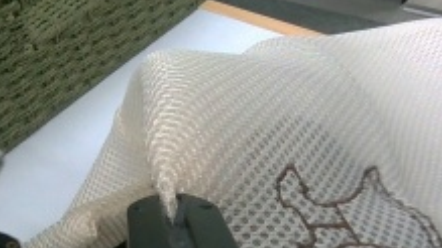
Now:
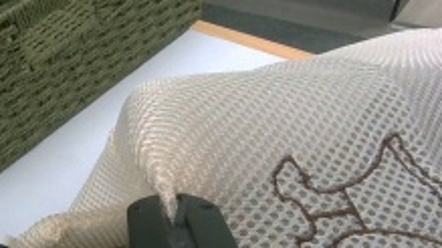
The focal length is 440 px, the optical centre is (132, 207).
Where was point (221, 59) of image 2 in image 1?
[231, 40]
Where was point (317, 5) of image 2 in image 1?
out of view
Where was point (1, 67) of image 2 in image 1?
[2, 46]
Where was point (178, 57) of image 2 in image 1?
[187, 37]
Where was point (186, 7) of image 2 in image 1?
out of view
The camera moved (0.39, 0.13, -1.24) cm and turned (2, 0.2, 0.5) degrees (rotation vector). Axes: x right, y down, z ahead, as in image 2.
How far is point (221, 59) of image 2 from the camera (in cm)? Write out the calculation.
Same point in image 1: (231, 40)
Lens distortion: small
Corrected for the turn = (231, 40) rotated by (-2, -0.2, -0.5) degrees = (227, 57)
Disparity in x = 227 − 221 = 6 px, too small to triangulate
Depth by eye ≈ 45.3 cm
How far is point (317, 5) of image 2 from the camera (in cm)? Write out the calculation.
Same point in image 1: out of view, so can't triangulate
Depth by eye ≈ 165.4 cm
